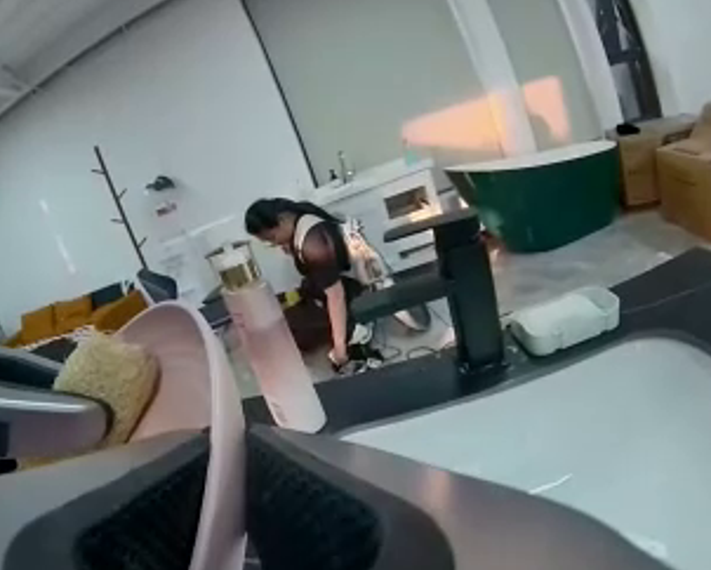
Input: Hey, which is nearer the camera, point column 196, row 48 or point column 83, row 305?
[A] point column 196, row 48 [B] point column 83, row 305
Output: [A] point column 196, row 48
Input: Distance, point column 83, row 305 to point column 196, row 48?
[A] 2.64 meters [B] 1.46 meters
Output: [A] 2.64 meters
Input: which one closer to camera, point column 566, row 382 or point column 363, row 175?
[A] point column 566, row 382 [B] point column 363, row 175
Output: [A] point column 566, row 382
